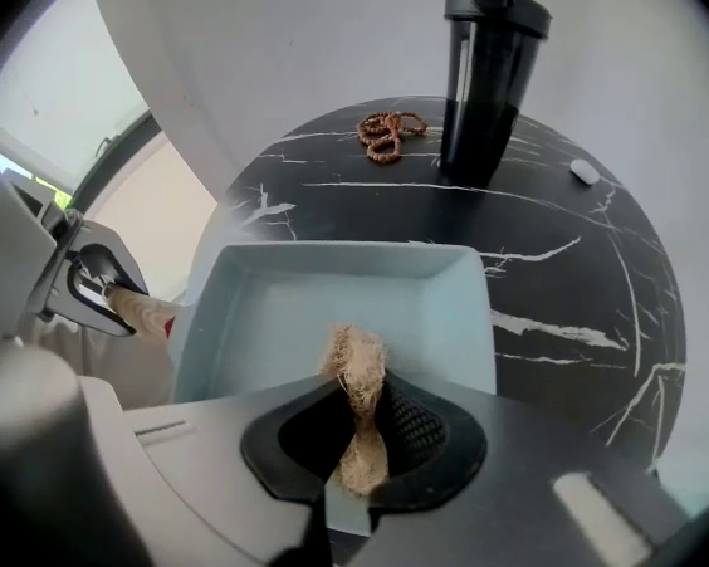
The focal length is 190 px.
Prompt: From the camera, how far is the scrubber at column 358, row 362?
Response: 9.9 centimetres.

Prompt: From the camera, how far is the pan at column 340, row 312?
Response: 14.1 centimetres.

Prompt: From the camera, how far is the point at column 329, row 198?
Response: 20.4 centimetres.

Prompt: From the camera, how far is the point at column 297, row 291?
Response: 15.4 centimetres.

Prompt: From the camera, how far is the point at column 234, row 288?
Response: 15.8 centimetres.

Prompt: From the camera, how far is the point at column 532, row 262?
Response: 13.1 centimetres.

